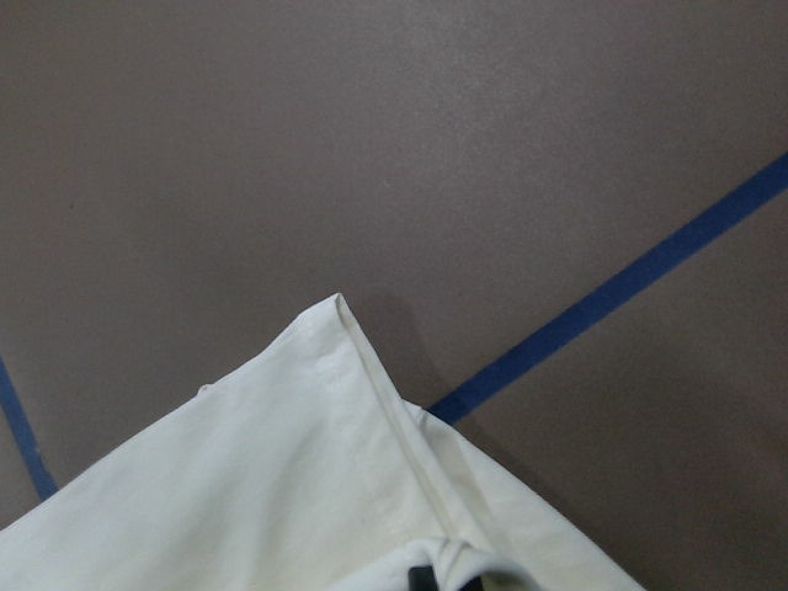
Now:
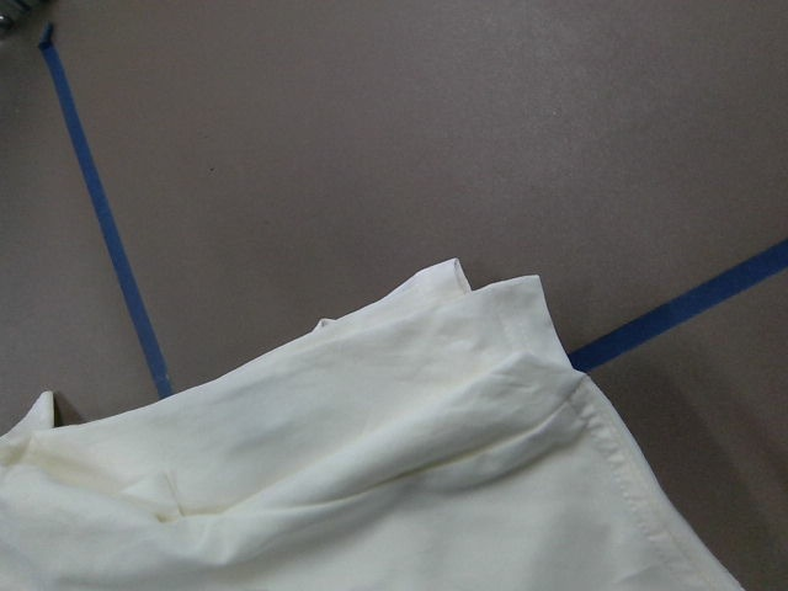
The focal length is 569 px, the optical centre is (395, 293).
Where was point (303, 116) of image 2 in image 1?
[170, 137]
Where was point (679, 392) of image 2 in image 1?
[600, 402]
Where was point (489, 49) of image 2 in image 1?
[361, 44]
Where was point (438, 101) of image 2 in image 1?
[313, 106]
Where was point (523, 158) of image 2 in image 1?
[408, 158]
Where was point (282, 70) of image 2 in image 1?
[144, 90]
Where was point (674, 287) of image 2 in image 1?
[582, 284]
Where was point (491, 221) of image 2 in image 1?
[380, 231]
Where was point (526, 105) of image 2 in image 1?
[405, 100]
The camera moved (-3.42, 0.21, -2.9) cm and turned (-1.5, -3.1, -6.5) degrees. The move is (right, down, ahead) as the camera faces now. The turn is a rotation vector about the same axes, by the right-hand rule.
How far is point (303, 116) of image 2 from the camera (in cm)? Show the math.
Same point in image 1: (170, 137)
Lens distortion: small
Corrected for the turn = (170, 137) rotated by (1.5, 3.1, 6.5) degrees = (223, 101)
Disparity in x = 223 - 303 = -80 px
Pixels from centre = 223 - 395 = -172 px
Depth = (focal length * move right - pixels from centre * move ahead) / disparity = (569 * (-3.42) - (-172) * (-2.9)) / (-80) = (-1945.98 - 498.8) / (-80) = -2444.78 / (-80) = 30.6 cm
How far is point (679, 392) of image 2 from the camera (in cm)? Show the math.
Same point in image 1: (600, 402)
Lens distortion: small
Corrected for the turn = (600, 402) rotated by (1.5, 3.1, 6.5) degrees = (621, 413)
Disparity in x = 621 - 679 = -58 px
Pixels from centre = 621 - 395 = 226 px
Depth = (focal length * move right - pixels from centre * move ahead) / disparity = (569 * (-3.42) - 226 * (-2.9)) / (-58) = (-1945.98 - (-655.4)) / (-58) = -1290.58 / (-58) = 22.3 cm
